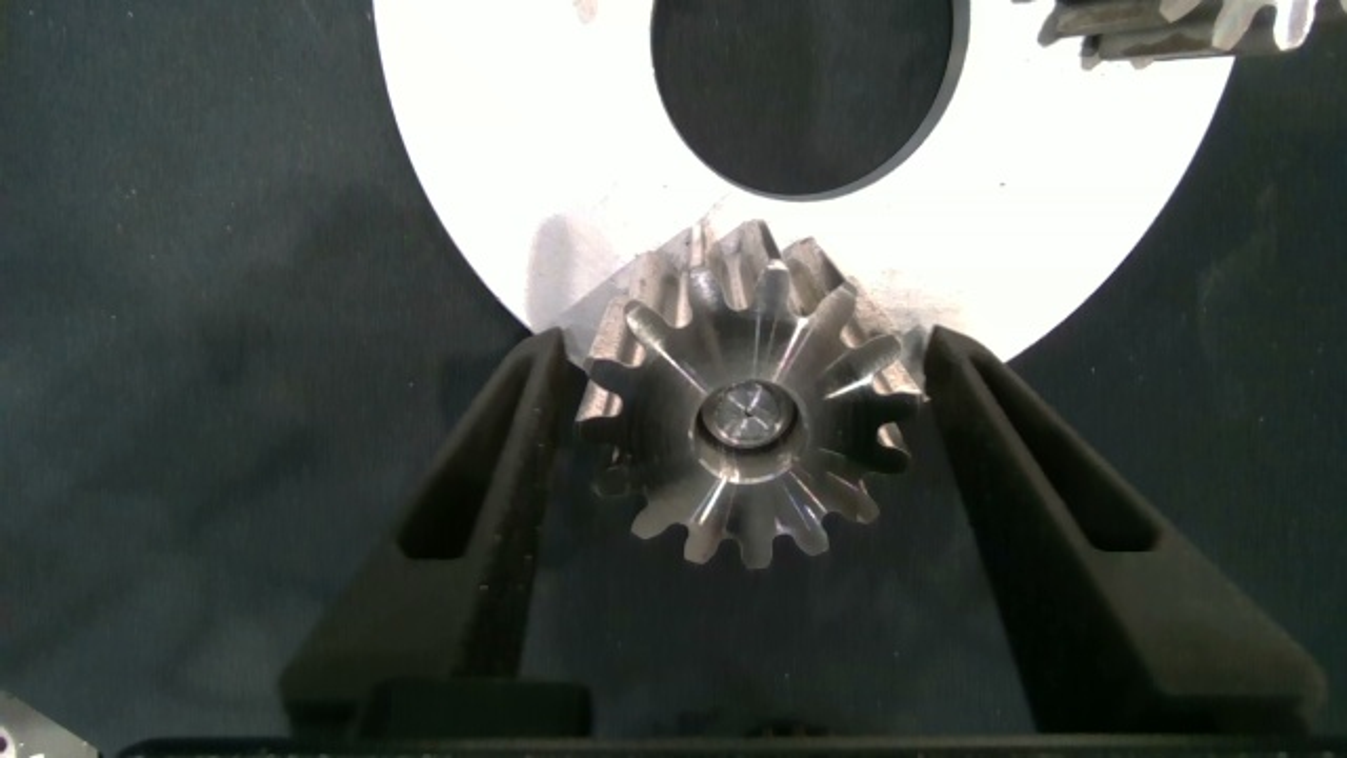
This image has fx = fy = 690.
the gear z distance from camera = 10.7 centimetres
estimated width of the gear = 5.0 centimetres
